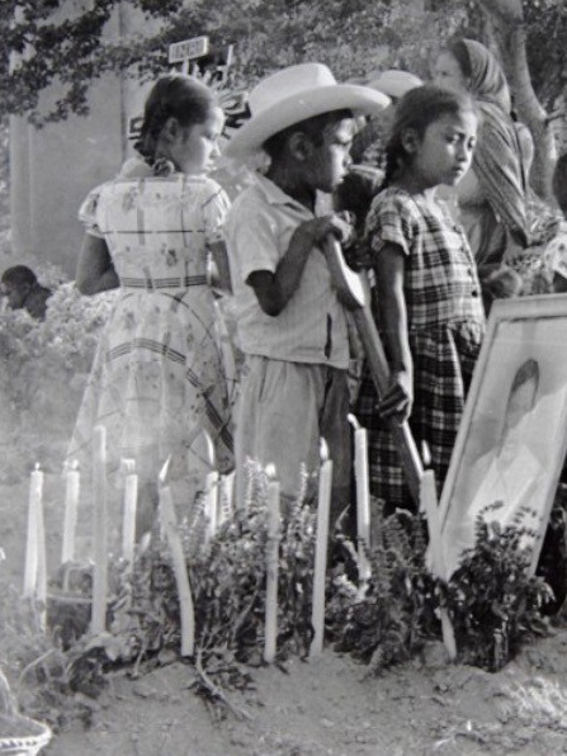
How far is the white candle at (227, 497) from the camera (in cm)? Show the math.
Edges: (227, 474), (226, 520)
Actual span ~ 13.1 cm
Span in pixels = sqrt((227 - 226)**2 + (520 - 474)**2) = 46 px
Focal length ~ 1430 px
Depth = focal length * actual span / span in pixels = 1430 * 13.1 / 46 = 407.2 cm
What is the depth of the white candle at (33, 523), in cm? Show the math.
Edges: (40, 465), (31, 599)
Actual span ~ 33.2 cm
Span in pixels = sqrt((40 - 31)**2 + (599 - 465)**2) = 134 px
Depth = focal length * actual span / span in pixels = 1430 * 33.2 / 134 = 354.3 cm
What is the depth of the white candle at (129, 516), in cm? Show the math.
Edges: (130, 459), (129, 562)
Actual span ~ 26.4 cm
Span in pixels = sqrt((130 - 129)**2 + (562 - 459)**2) = 103 px
Depth = focal length * actual span / span in pixels = 1430 * 26.4 / 103 = 366.5 cm
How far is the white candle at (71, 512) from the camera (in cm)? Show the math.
Edges: (72, 460), (69, 563)
Actual span ~ 26.4 cm
Span in pixels = sqrt((72 - 69)**2 + (563 - 460)**2) = 103 px
Depth = focal length * actual span / span in pixels = 1430 * 26.4 / 103 = 366.5 cm
